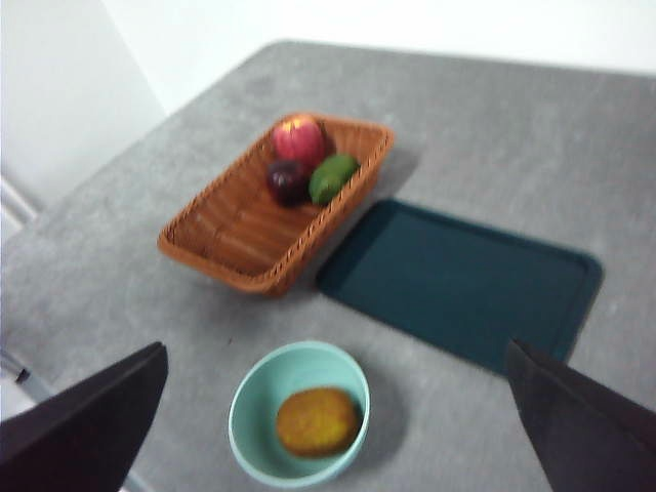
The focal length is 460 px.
How far ahead of the fingertips, along the gripper's axis, is the dark teal tray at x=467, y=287?
A) 32.9cm
B) 73.9cm
C) 49.3cm
D) 110.8cm
=> A)
Tell me how to nudge the arm so it's aiming right at the teal bowl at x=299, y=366.
A) 3.4cm to the right, then 18.9cm down
B) 3.4cm to the left, then 18.9cm down
C) 3.4cm to the right, then 18.9cm up
D) 3.4cm to the left, then 18.9cm up
=> B)
Is the gripper to the left of the dark teal tray in the image?
A) No
B) Yes
=> B)
How much approach distance remains between the fingertips and the teal bowl?
A) 25.5cm
B) 15.2cm
=> A)
